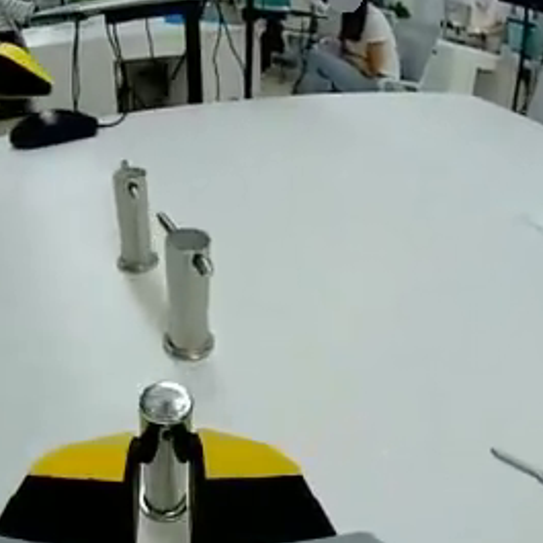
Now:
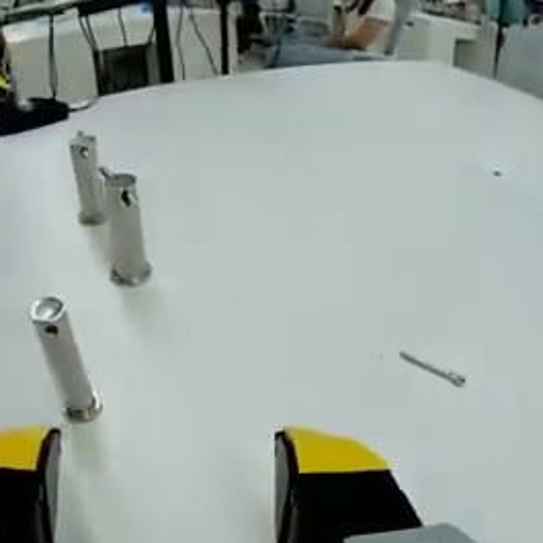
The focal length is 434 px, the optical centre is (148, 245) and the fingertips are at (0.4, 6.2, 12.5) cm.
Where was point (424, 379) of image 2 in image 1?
[514, 478]
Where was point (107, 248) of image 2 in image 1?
[159, 310]
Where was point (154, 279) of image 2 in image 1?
[214, 351]
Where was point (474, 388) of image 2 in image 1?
out of view
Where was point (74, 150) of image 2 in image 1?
[120, 184]
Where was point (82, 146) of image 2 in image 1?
[131, 181]
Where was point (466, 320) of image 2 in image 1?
out of view
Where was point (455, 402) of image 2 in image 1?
out of view
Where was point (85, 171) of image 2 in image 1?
[131, 209]
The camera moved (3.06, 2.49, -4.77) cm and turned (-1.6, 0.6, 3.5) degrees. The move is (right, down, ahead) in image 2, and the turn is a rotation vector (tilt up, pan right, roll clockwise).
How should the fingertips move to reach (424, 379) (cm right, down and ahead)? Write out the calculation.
Match in image 1: (514, 478)
Lens distortion: too large to triangulate
Estimated depth ≈ 17.4 cm
Right of the camera ≈ 13.6 cm
Down from the camera ≈ 6.6 cm
Offset = (right, down, depth) - fingertips = (13.6, 6.6, 17.4) - (0.4, 6.2, 12.5) = (13.2, 0.4, 4.9) cm
Would the fingertips close on that exact spot? no
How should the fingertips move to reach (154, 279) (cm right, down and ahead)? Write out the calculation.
Match in image 1: (214, 351)
Lens distortion: small
Corrected for the turn = (214, 351) rotated by (1.6, -0.6, -3.5) degrees = (215, 334)
Parallax in x = 215 - 154 = 61 px
Pixels from centre = 215 - 148 = 67 px
Depth = (focal length * move right - pixels from centre * move ahead) / parallax = (434 * 3.06 - 67 * (-4.77)) / 61 = (1328.04 - (-319.59)) / 61 = 1647.63 / 61 = 27.0 cm
Right of the camera = (x - centre x) * depth / focal length = (154 - 148) * 27.0 / 434 = 0.4 cm
Down from the camera = (y - centre y) * depth / focal length = (279 - 245) * 27.0 / 434 = 2.1 cm
Offset = (right, down, depth) - fingertips = (0.4, 2.1, 27.0) - (0.4, 6.2, 12.5) = (0.0, -4.1, 14.5) cm
Would the fingertips close on that exact spot? no
